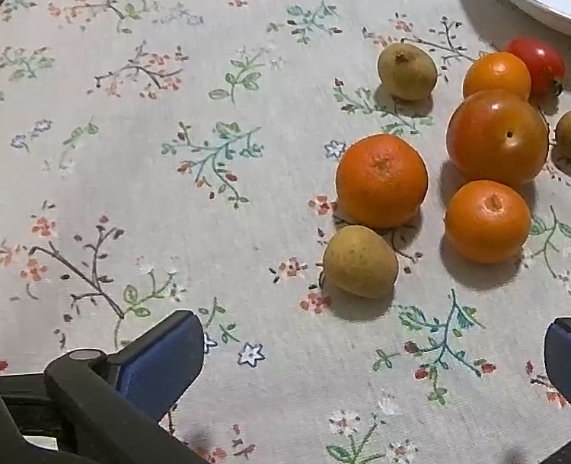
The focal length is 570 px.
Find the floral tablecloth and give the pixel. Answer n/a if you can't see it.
[113, 105]
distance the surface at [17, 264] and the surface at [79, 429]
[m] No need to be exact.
approx 0.16 metres
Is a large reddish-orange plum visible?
Yes
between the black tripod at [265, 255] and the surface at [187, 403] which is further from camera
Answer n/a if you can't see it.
n/a
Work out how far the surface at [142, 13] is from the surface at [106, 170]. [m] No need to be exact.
It comes to 0.13 metres.
